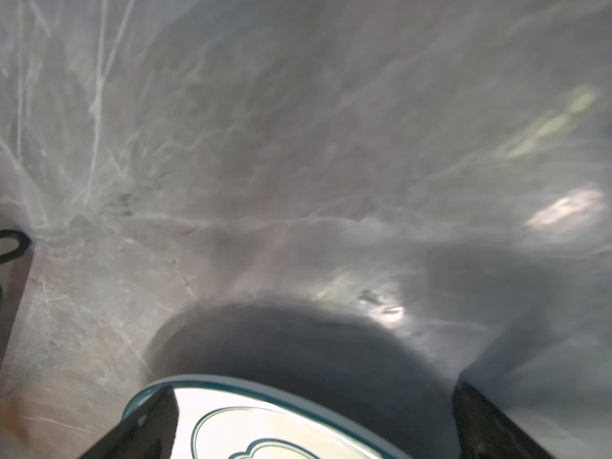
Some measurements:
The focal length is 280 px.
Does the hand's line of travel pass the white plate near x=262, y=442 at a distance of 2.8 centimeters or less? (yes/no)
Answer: no
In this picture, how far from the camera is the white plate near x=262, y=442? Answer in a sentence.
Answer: From the lens, the white plate near x=262, y=442 is about 13.8 centimeters away.
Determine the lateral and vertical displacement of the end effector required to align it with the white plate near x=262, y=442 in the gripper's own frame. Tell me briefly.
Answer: Go 2.7 centimeters left and 5.6 centimeters down.
